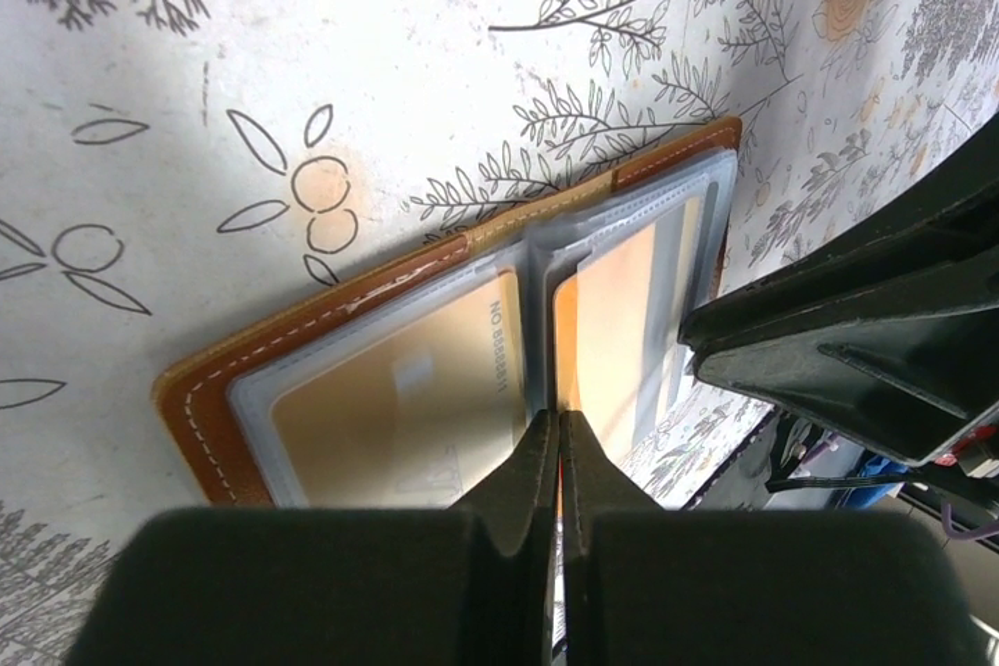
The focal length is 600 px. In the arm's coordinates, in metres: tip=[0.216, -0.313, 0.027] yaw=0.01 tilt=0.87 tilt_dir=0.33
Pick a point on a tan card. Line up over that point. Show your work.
Tan card: pixel (398, 426)
Where the gripper would land: (521, 388)
Gap right in the picture ≈ -0.040 m
Gap up in the picture ≈ 0.019 m (measured in the arm's xy plane; from this camera angle, the point appears below the landing spot)
Picture right, in the arm's axes = (cos(yaw), sin(yaw)) = (cos(0.01), sin(0.01)) = (1.000, 0.010)
Picture up, in the arm's axes = (-sin(yaw), cos(yaw)) = (-0.010, 1.000)
Move = gap right × picture right + gap up × picture up = -0.040 × (1.000, 0.010) + 0.019 × (-0.010, 1.000) = (-0.040, 0.019) m
Target = tip + move = (0.216, -0.313) + (-0.040, 0.019) = (0.176, -0.294) m
Length of the move = √((-0.040)² + 0.019²) = 0.044 m
Lined up to begin with (within 0.02 m)? 0.044 ≥ 0.02, so no
